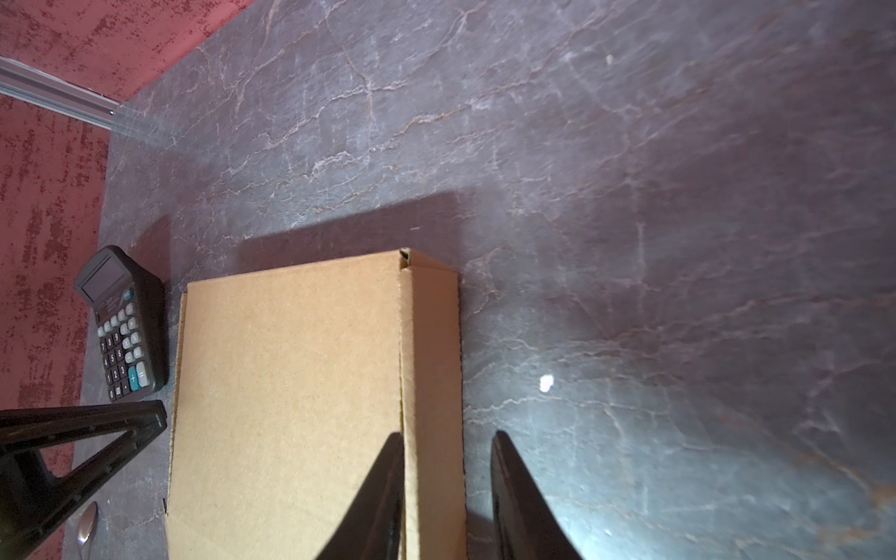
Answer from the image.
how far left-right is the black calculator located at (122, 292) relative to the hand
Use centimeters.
Left 33.0 cm
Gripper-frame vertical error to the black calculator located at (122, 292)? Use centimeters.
Down 7.8 cm
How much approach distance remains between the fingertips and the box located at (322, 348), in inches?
2.2 in
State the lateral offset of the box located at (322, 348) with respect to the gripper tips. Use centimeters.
Left 5.5 cm
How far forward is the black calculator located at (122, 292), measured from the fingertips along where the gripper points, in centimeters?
22.5 cm
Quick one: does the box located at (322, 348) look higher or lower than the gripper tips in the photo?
Higher
